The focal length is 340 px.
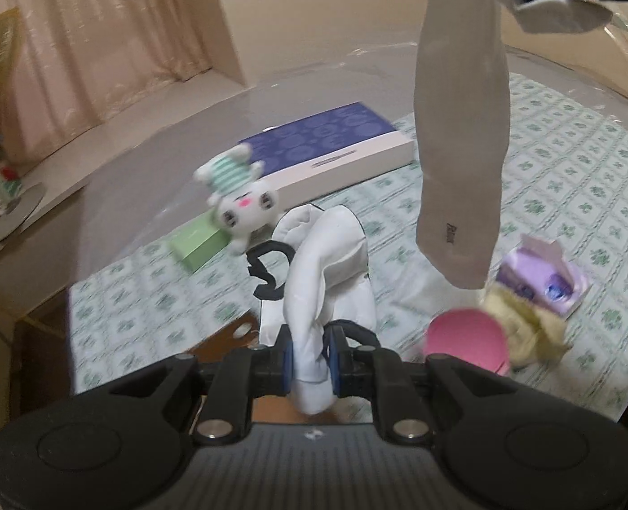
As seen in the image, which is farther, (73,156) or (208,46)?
(208,46)

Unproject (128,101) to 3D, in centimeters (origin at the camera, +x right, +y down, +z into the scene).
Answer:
(-112.4, -92.8, 164.4)

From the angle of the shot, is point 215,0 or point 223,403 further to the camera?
point 215,0

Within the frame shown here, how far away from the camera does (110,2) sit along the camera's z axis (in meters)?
1.20

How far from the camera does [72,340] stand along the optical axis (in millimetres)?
541

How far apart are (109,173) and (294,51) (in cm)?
92.5

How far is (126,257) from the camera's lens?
2.271 feet

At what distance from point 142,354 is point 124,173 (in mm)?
759

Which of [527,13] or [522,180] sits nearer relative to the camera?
[527,13]

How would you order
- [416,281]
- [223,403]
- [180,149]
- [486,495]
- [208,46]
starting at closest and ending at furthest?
[486,495]
[223,403]
[416,281]
[180,149]
[208,46]

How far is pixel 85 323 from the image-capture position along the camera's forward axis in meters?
0.57

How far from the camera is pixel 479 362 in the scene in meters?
0.29

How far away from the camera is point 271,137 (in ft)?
2.62

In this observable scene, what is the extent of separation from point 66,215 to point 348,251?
1.50m

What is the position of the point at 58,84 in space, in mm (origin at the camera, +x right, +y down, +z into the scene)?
(-1495, -992, 1329)

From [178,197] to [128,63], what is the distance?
4.637 feet

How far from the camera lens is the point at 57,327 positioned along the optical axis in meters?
1.27

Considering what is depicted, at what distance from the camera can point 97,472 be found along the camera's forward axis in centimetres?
3.8

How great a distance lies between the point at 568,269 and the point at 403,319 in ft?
0.85

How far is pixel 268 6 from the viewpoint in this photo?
1.09 m

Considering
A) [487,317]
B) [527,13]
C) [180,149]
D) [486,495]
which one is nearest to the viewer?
[486,495]

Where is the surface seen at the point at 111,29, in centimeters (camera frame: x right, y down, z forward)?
(-116.2, -128.5, 131.6)
